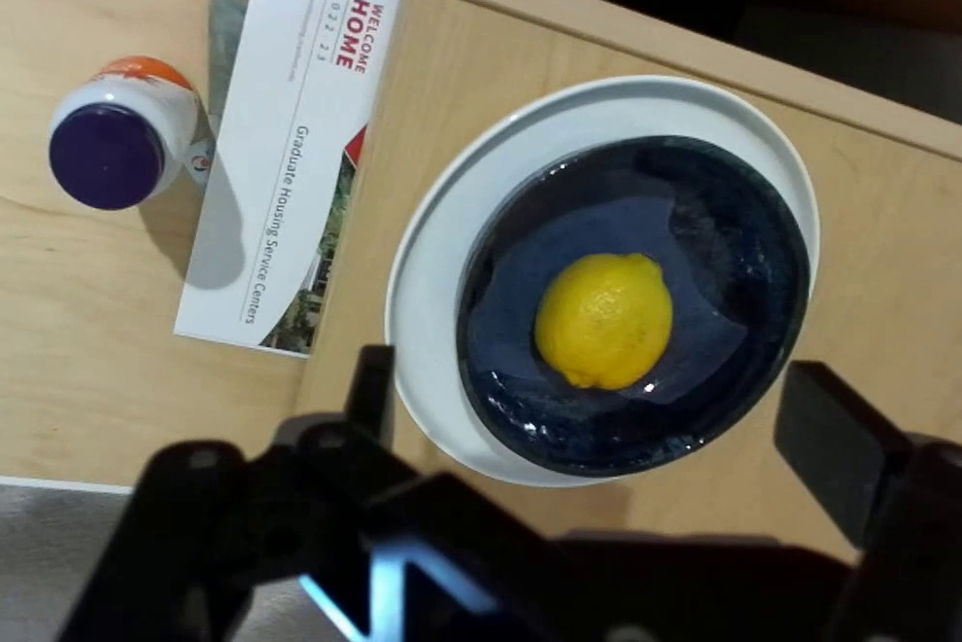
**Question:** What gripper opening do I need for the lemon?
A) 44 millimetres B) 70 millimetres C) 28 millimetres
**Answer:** B) 70 millimetres

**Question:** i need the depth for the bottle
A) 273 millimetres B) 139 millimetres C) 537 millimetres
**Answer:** A) 273 millimetres

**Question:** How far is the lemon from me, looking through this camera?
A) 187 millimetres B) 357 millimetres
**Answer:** B) 357 millimetres

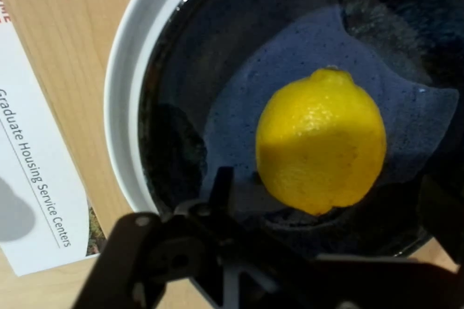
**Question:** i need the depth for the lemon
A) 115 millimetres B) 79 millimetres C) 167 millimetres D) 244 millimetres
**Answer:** C) 167 millimetres

